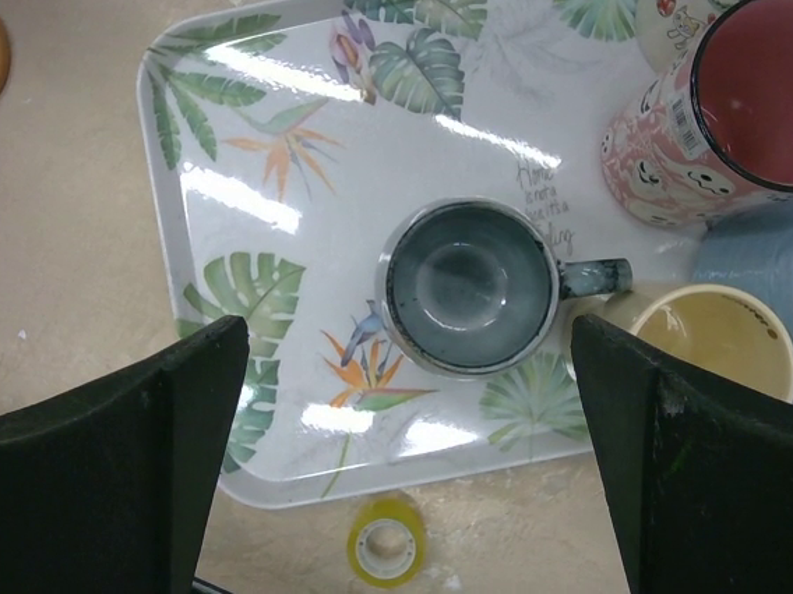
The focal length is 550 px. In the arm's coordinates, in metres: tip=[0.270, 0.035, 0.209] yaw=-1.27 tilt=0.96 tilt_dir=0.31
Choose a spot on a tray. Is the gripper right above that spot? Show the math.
Tray: at (309, 119)
Going straight down, the gripper lands at: (418, 314)
Error right in the picture ≈ -0.068 m
Error up in the picture ≈ 0.124 m
Picture right, in the arm's axes = (cos(yaw), sin(yaw)) = (cos(-1.27), sin(-1.27)) = (0.296, -0.955)
Picture up, in the arm's axes = (-sin(yaw), cos(yaw)) = (0.955, 0.296)
Move = error right · picture right + error up · picture up = -0.068 · (0.296, -0.955) + 0.124 · (0.955, 0.296) = (0.098, 0.102) m
New position = tip + move = (0.270, 0.035) + (0.098, 0.102) = (0.368, 0.137) m
Distance to move = √(0.098² + 0.102²) = 0.141 m
Lined up (within 0.02 m)? 0.141 ≥ 0.02, so no
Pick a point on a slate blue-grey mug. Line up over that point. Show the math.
Slate blue-grey mug: at (473, 283)
Going straight down, the gripper lands at: (418, 314)
Error right in the picture ≈ 0.034 m
Error up in the picture ≈ 0.018 m
Picture right, in the arm's axes = (cos(yaw), sin(yaw)) = (cos(-1.27), sin(-1.27)) = (0.296, -0.955)
Picture up, in the arm's axes = (-sin(yaw), cos(yaw)) = (0.955, 0.296)
Move = error right · picture right + error up · picture up = 0.034 · (0.296, -0.955) + 0.018 · (0.955, 0.296) = (0.027, -0.027) m
New position = tip + move = (0.270, 0.035) + (0.027, -0.027) = (0.297, 0.008) m
Distance to move = √(0.027² + (-0.027)²) = 0.038 m
Already lined up (within 0.02 m)? 0.038 ≥ 0.02, so no
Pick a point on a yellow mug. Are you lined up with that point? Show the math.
Yellow mug: at (721, 329)
Going straight down, the gripper lands at: (418, 314)
Error right in the picture ≈ 0.156 m
Error up in the picture ≈ -0.009 m
Picture right, in the arm's axes = (cos(yaw), sin(yaw)) = (cos(-1.27), sin(-1.27)) = (0.296, -0.955)
Picture up, in the arm's axes = (-sin(yaw), cos(yaw)) = (0.955, 0.296)
Move = error right · picture right + error up · picture up = 0.156 · (0.296, -0.955) + (-0.009) · (0.955, 0.296) = (0.038, -0.152) m
New position = tip + move = (0.270, 0.035) + (0.038, -0.152) = (0.308, -0.117) m
Distance to move = √(0.038² + (-0.152)²) = 0.157 m
Lined up (within 0.02 m)? 0.157 ≥ 0.02, so no
